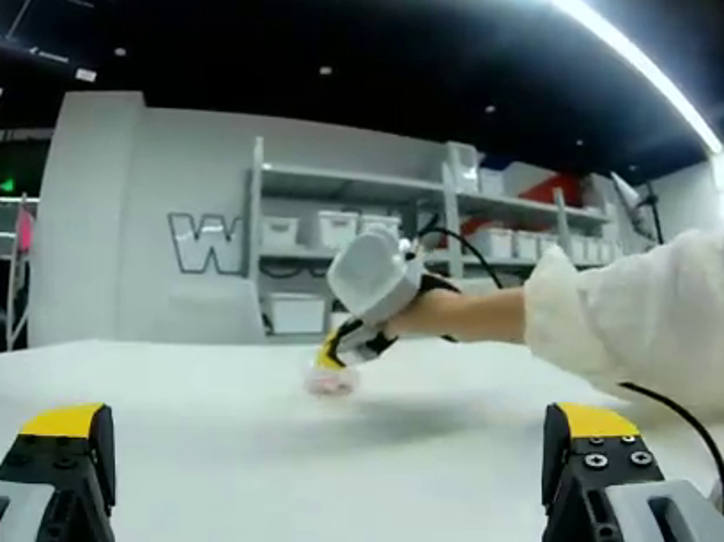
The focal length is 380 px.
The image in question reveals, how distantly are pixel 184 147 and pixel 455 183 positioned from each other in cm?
240.7

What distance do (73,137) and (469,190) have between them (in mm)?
3485

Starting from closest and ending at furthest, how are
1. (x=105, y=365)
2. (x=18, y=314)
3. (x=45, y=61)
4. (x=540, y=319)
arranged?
(x=540, y=319) → (x=45, y=61) → (x=105, y=365) → (x=18, y=314)

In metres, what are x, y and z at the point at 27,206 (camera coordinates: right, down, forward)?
(-2.749, -0.489, 2.141)

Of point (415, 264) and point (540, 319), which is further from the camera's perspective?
point (415, 264)

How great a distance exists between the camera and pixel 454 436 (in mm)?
286

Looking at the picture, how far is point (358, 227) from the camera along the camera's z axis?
8.870ft

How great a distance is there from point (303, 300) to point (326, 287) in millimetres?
544

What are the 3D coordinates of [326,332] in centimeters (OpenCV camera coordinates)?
(-26.6, 46.8, 283.6)

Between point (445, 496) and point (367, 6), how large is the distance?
9.220ft

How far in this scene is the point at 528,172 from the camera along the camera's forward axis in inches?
174.69

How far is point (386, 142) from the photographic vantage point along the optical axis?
3.825 metres

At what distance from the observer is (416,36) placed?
8.098 ft

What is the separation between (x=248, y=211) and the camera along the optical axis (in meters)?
3.080

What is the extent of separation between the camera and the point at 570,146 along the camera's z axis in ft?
12.986

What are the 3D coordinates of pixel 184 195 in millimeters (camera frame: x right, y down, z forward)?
(-1485, -625, 2862)

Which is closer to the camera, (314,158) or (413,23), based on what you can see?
(413,23)

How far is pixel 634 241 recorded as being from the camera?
152.75 inches

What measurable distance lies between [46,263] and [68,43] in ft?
5.964

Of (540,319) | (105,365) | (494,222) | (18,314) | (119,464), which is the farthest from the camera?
(494,222)

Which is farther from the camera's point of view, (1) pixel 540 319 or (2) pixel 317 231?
(2) pixel 317 231

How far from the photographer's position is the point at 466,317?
324mm

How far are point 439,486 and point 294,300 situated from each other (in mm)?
2588
